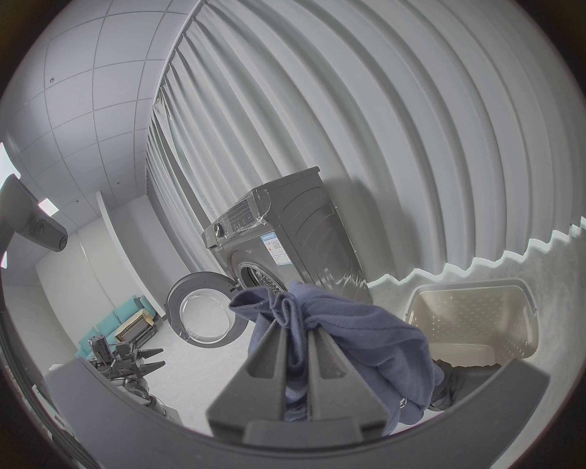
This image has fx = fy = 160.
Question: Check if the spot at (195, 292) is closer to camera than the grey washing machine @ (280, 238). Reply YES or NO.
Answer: NO

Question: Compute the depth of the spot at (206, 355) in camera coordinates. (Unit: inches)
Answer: 42.3in or so.

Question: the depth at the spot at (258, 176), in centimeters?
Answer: Roughly 117.3cm from the viewpoint.

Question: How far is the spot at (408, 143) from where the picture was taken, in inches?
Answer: Close to 21.3in.

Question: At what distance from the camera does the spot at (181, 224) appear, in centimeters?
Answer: About 206.4cm from the camera.

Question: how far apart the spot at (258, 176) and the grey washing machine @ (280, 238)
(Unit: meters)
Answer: Close to 0.883m.

